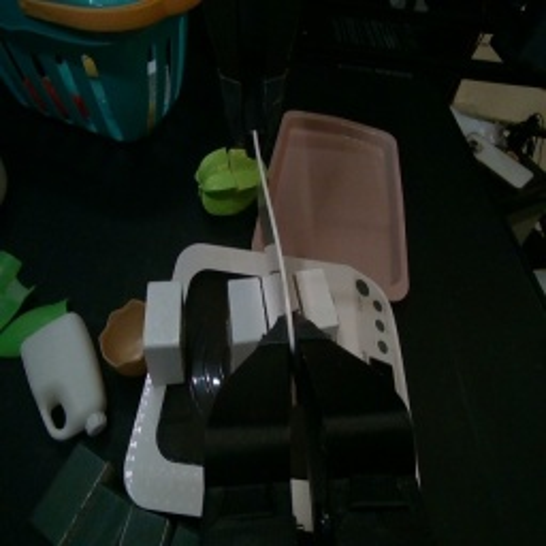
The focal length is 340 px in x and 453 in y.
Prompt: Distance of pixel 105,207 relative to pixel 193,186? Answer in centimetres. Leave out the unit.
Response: 8.9

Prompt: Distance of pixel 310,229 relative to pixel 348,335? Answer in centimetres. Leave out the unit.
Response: 12.2

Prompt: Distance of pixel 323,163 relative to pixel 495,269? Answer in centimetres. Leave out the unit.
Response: 20.5

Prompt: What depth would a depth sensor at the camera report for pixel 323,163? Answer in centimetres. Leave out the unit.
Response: 40.2

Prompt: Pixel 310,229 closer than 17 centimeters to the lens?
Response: no

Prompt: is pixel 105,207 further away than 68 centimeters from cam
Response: no

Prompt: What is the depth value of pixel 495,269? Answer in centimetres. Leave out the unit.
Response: 34.2

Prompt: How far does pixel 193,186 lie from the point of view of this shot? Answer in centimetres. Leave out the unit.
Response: 36.2

